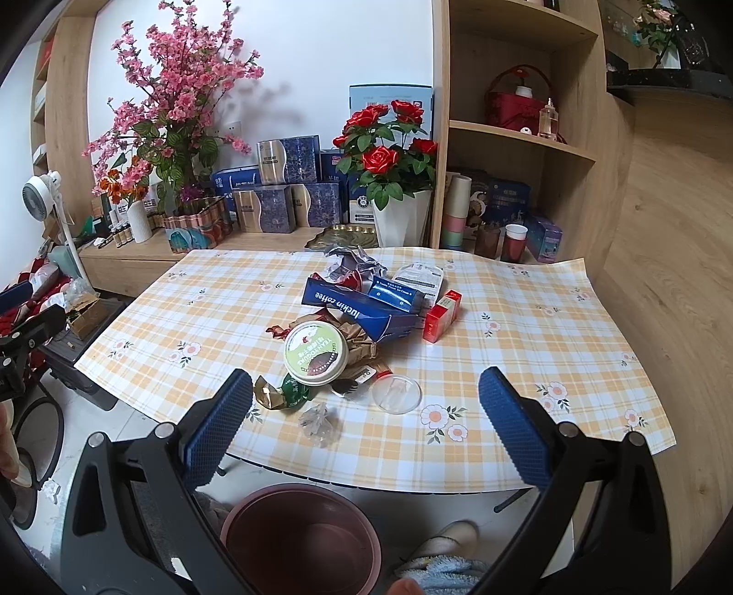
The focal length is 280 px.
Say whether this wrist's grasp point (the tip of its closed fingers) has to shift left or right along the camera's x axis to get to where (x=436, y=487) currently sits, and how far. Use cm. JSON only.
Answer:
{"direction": "right", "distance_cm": 7.9}

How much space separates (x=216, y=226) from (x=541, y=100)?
3.973 feet

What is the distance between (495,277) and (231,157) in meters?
1.127

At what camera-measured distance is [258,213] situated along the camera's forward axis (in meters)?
0.925

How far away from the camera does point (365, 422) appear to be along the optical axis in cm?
34.2

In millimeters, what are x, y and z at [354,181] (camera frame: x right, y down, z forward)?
(-44, -384, 912)

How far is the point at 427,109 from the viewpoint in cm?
75.2

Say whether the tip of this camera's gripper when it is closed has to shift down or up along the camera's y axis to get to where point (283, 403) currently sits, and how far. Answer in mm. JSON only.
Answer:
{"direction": "down", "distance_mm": 109}

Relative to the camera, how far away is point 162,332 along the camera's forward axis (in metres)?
0.473

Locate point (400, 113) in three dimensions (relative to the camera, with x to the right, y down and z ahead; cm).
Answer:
(8.0, -43.2, 57.5)

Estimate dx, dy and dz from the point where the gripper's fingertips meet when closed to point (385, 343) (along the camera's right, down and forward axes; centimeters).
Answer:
(3.0, 4.8, 33.7)

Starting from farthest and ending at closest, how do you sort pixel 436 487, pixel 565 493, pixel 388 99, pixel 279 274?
1. pixel 388 99
2. pixel 279 274
3. pixel 436 487
4. pixel 565 493

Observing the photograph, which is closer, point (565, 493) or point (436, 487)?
point (565, 493)

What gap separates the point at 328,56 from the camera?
0.746 metres

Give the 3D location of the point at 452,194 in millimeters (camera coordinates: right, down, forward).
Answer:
(220, -253, 670)

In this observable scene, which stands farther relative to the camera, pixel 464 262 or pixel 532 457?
pixel 464 262

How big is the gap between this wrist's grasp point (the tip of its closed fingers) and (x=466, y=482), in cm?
25.7

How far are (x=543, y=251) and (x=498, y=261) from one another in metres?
0.194

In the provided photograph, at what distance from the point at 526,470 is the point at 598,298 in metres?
0.828

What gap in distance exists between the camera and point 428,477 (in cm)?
27.4

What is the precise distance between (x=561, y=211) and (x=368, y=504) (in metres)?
1.040

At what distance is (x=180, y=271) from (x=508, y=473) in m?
0.874

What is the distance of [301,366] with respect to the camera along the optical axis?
1.134 feet

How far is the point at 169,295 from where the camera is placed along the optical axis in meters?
0.583

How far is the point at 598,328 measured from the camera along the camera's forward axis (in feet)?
1.545

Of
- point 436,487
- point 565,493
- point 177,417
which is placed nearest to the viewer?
point 565,493

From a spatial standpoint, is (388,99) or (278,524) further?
(388,99)
